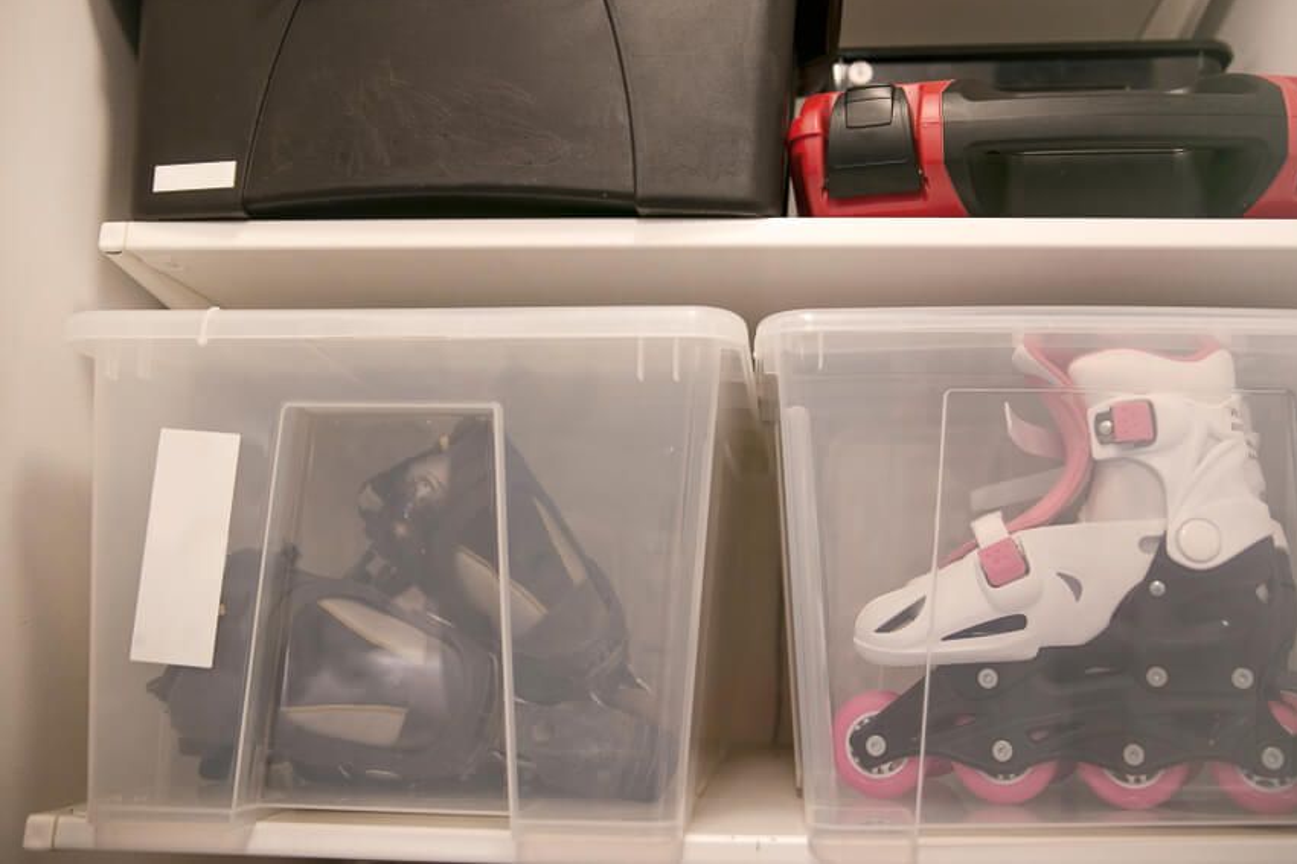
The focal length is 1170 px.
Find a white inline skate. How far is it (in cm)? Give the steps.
Position in the image: (1116, 619)
Edges: (837, 756), (1280, 537)
Apparent size = √((1280 - 837)² + (756 - 537)²) = 494 px
Real size ≈ 27.1 cm
Depth = focal length × real size / apparent size = 1170 × 27.1 / 494 = 64.2 cm
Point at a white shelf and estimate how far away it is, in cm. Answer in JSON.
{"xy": [778, 264], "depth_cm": 72.4}
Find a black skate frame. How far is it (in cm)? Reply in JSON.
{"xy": [1169, 712], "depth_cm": 63.8}
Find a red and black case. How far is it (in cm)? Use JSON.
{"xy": [1110, 151], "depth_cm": 70.5}
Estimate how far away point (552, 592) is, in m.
0.656
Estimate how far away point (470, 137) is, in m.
0.689
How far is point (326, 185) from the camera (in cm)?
69.1
